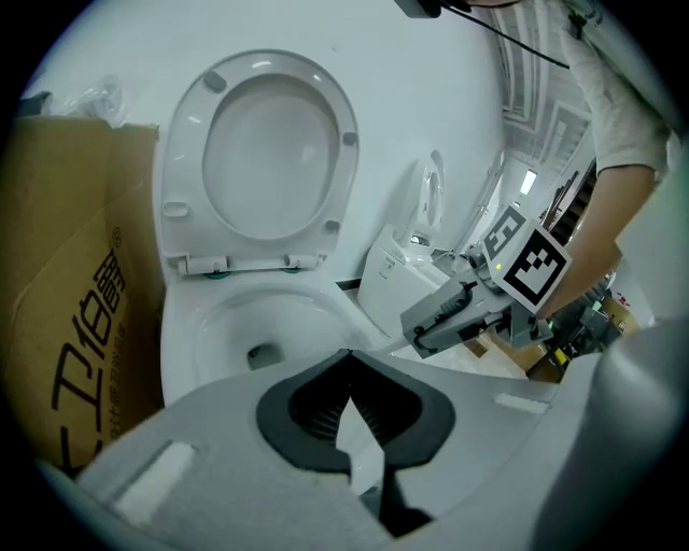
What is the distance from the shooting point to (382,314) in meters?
0.891

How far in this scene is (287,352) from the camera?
0.388m

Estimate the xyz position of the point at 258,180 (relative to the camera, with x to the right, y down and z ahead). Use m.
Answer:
(-0.152, -0.162, 0.242)

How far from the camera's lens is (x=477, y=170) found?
1381 millimetres

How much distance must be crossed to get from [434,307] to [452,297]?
27 millimetres

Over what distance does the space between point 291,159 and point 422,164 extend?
729 millimetres

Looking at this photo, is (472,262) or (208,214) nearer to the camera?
(472,262)

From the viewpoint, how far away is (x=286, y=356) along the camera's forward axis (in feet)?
1.263

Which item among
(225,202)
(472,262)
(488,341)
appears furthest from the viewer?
(488,341)

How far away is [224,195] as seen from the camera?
21.8cm

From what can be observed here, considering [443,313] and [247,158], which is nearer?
[443,313]

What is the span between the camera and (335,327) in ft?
1.223

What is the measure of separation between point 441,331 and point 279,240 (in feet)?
1.031

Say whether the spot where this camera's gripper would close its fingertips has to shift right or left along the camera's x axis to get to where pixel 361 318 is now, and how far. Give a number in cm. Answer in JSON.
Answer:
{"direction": "right", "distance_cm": 2.5}

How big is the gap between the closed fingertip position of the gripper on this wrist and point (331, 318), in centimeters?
28.0

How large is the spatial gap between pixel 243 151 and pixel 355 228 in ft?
2.097

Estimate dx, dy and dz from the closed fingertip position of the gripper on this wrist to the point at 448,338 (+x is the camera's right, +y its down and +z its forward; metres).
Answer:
(0.111, 0.023, 0.053)

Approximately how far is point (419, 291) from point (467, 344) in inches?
31.76

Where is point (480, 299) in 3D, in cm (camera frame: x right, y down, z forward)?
(14.5, 2.9, 14.5)

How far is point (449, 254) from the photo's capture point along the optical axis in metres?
2.392

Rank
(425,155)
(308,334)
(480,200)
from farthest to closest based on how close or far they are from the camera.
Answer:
(480,200)
(425,155)
(308,334)

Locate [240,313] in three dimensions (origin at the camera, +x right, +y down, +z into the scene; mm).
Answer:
(-231, 91, 316)

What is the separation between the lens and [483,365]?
3.016ft

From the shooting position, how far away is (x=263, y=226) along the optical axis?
0.287 metres

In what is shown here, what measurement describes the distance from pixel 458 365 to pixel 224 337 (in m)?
1.252

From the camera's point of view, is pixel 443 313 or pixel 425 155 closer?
pixel 443 313

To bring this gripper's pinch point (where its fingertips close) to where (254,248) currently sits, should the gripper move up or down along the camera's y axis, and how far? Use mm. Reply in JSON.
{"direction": "up", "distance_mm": 102}
